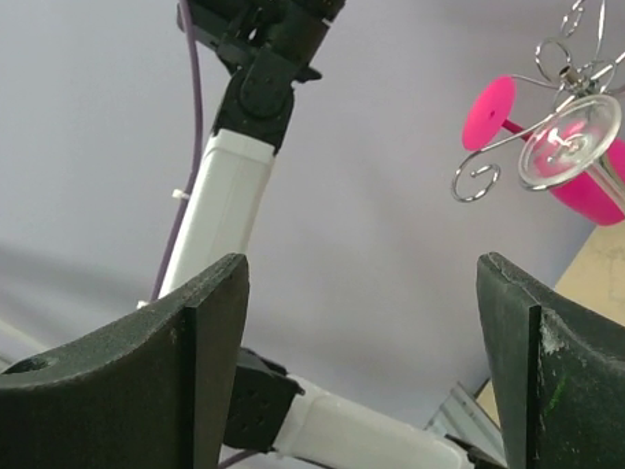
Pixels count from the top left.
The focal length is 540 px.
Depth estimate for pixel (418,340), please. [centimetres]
83.2 cm
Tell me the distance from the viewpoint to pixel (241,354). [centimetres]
47.3 cm
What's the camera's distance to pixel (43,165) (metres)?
0.751 m
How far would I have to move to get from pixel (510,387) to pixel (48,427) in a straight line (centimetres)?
8.8 cm
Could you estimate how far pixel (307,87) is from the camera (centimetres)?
74.2 cm
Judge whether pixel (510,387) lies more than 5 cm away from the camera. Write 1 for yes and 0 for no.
1
